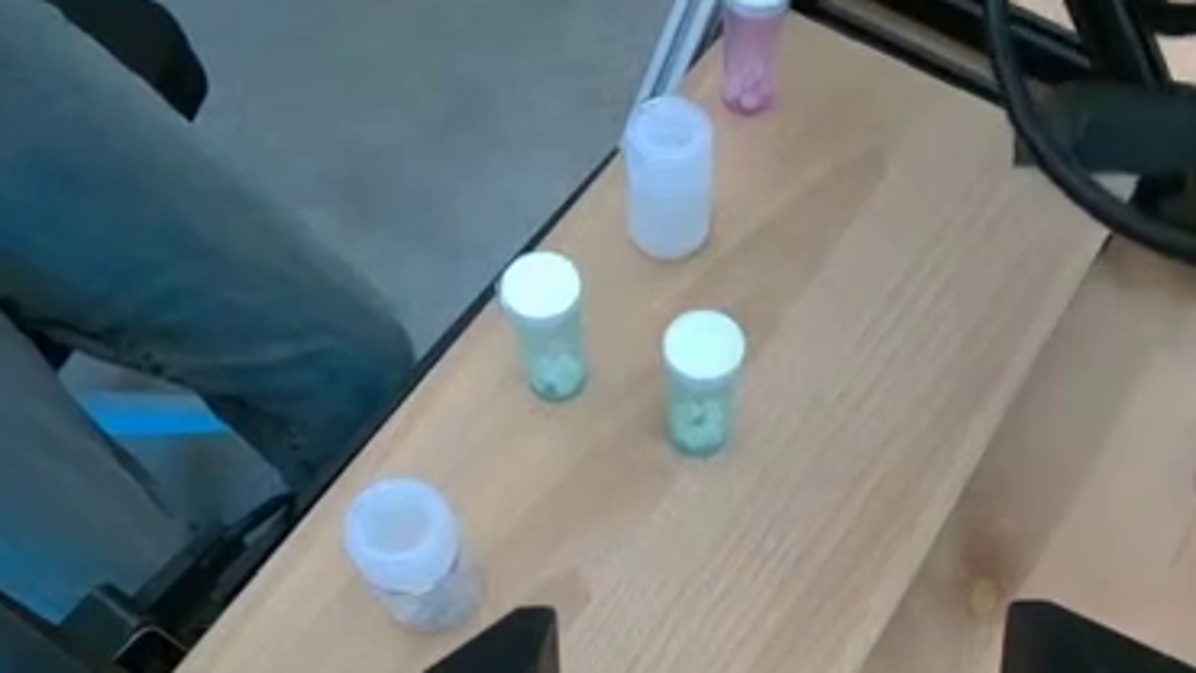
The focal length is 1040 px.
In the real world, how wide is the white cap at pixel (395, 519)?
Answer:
3.3 cm
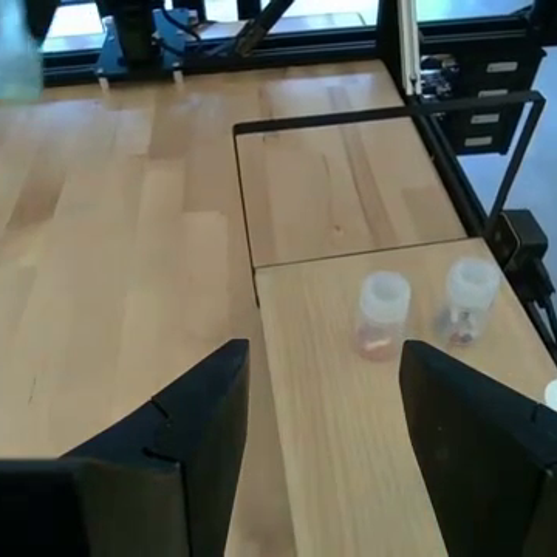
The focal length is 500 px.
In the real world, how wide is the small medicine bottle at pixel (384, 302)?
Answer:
3.1 cm
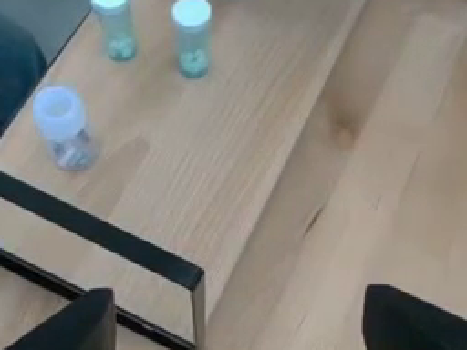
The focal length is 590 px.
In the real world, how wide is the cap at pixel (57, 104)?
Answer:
3.2 cm
